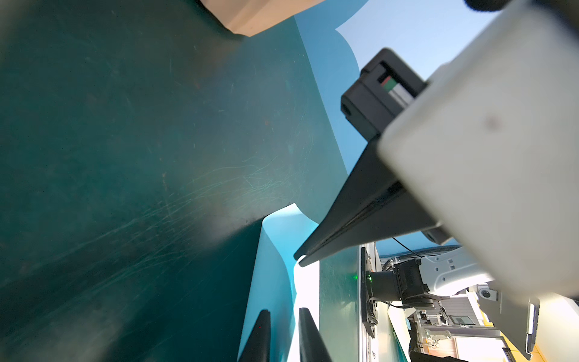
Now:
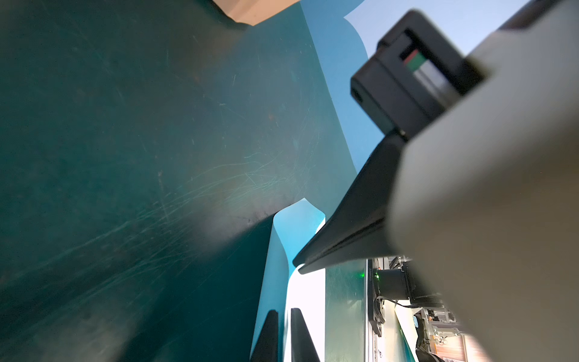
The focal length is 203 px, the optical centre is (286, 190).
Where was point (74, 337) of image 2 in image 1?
[86, 326]
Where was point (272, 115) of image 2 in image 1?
[268, 121]
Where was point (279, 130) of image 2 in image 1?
[274, 136]
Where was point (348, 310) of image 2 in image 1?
[342, 310]
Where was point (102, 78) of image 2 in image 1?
[112, 85]
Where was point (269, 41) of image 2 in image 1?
[264, 51]
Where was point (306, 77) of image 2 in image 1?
[299, 85]
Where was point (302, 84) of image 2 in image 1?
[296, 92]
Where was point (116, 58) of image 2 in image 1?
[124, 67]
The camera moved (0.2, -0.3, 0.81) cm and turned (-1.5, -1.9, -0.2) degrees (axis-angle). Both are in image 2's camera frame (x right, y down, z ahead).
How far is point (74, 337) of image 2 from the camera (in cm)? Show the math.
Match in image 1: (86, 326)
Lens distortion: small, but non-square pixels can throw off triangulation
Depth ≈ 7.0 cm
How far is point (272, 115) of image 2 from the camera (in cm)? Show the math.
Match in image 1: (268, 121)
Lens distortion: small
Corrected for the turn = (268, 121) rotated by (1.5, 1.9, 0.2) degrees = (275, 115)
Shift in x = 275 − 272 = 3 px, too small to triangulate
Depth ≈ 21.5 cm
